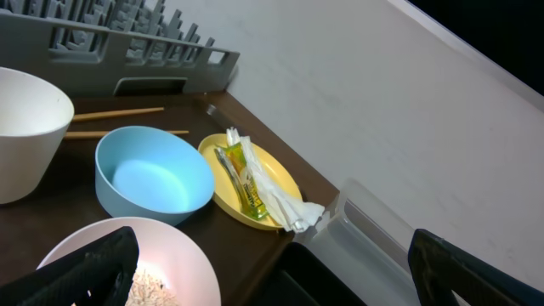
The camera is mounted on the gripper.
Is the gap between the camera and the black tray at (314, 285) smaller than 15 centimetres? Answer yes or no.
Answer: no
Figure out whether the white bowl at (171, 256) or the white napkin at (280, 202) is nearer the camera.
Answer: the white bowl
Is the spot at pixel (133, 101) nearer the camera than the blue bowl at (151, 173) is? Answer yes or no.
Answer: no
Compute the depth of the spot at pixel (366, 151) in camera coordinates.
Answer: about 59.1 centimetres
